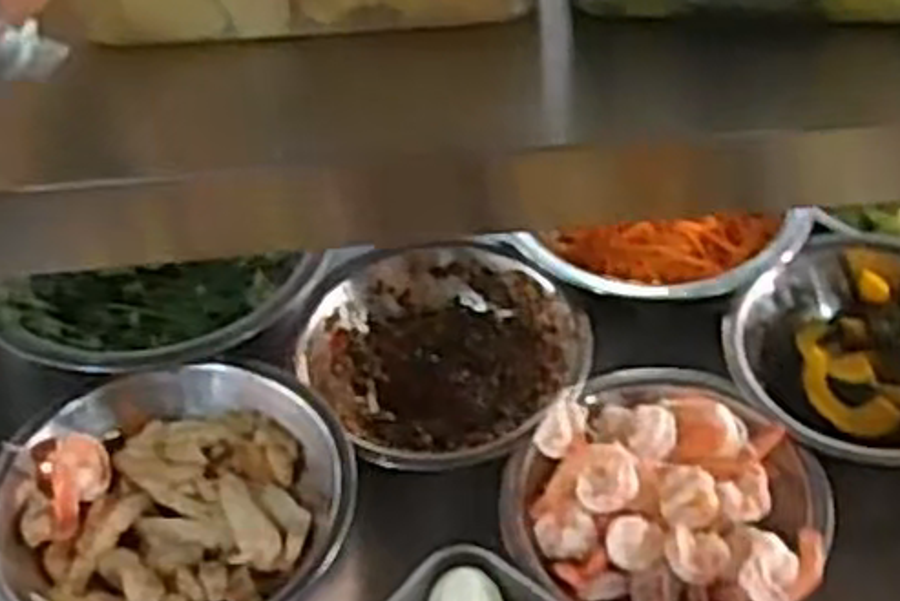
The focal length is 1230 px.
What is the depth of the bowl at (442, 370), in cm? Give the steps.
Endpoints: (295, 356), (593, 356)
True size: about 17.7 cm
Apparent size = 593 - 295 = 298 px
Depth = focal length * true size / apparent size = 1230 * 17.7 / 298 = 73.1 cm
